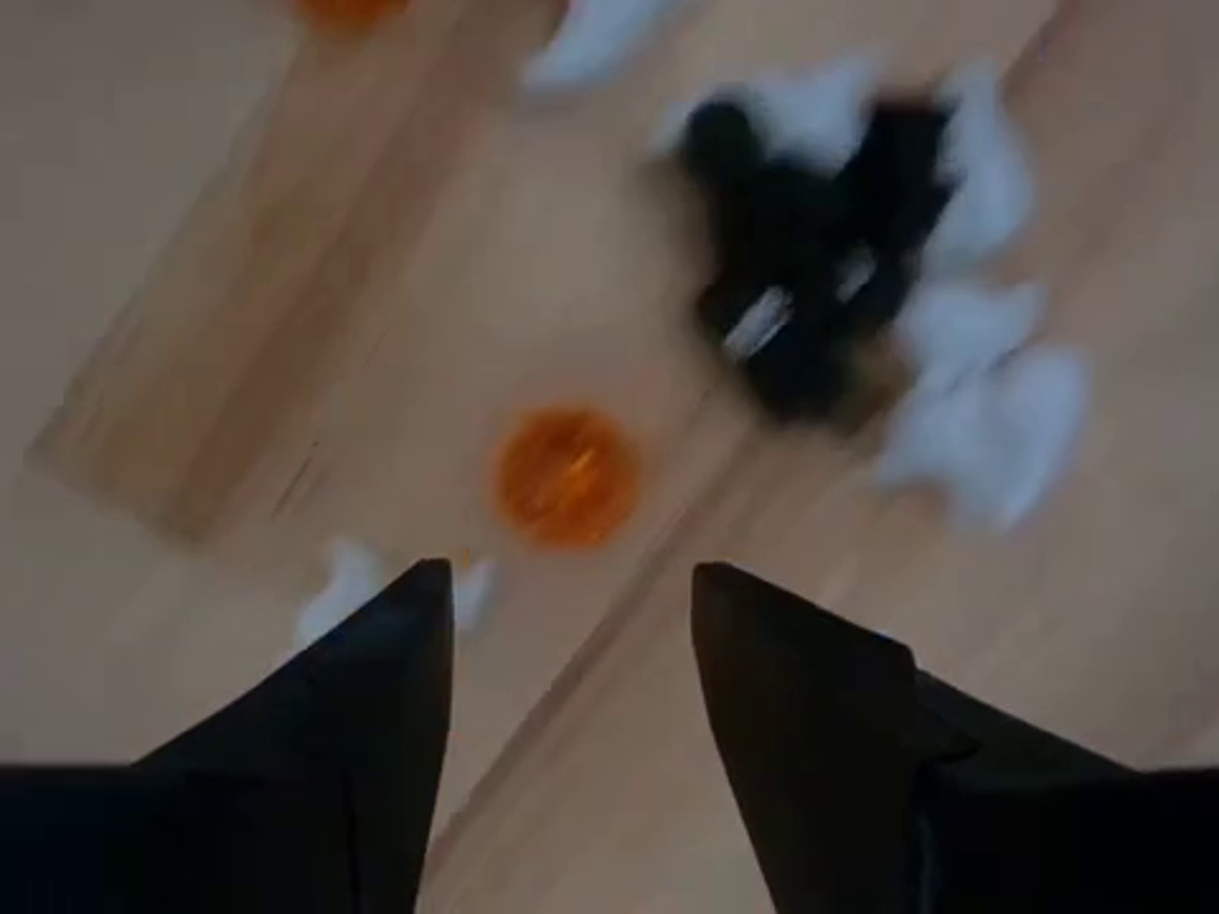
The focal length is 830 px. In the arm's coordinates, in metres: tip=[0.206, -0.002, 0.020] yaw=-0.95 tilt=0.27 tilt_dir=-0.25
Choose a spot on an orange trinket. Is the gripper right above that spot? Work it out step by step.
Orange trinket: at (565, 476)
Spot straight below the gripper: (541, 547)
Error right in the image ≈ 0.004 m
Error up in the image ≈ 0.012 m
Image right, in the arm's axes = (cos(yaw), sin(yaw)) = (cos(-0.95), sin(-0.95)) = (0.582, -0.813)
Image up, in the arm's axes = (-sin(yaw), cos(yaw)) = (0.813, 0.582)
Move = error right · image right + error up · image up = 0.004 · (0.582, -0.813) + 0.012 · (0.813, 0.582) = (0.012, 0.004) m
Goal = tip + move = (0.206, -0.002) + (0.012, 0.004) = (0.218, 0.002) m
Length of the move = √(0.012² + 0.004²) = 0.013 m
Lined up (within 0.02 m)? 0.013 < 0.02, so yes
